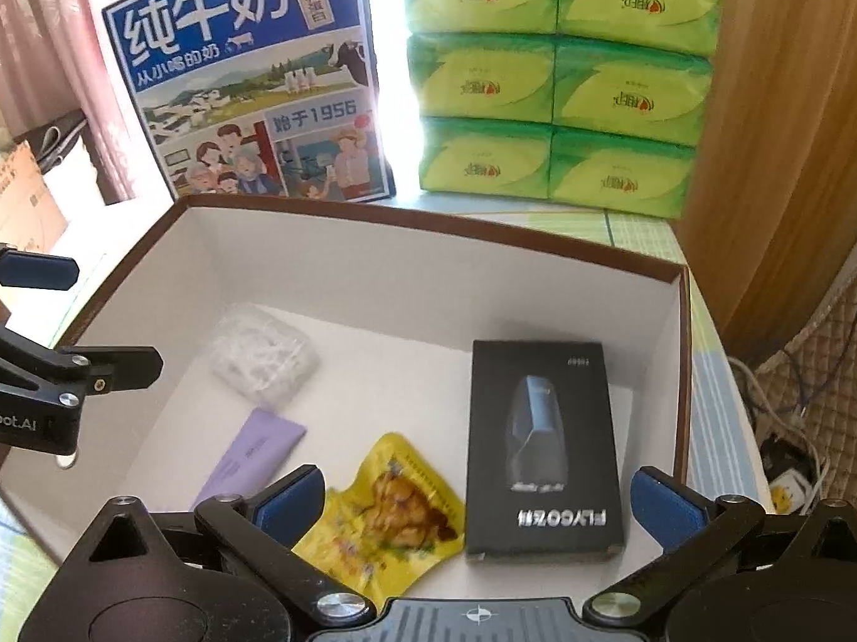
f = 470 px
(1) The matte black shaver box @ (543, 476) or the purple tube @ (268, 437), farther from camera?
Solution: The purple tube is farther.
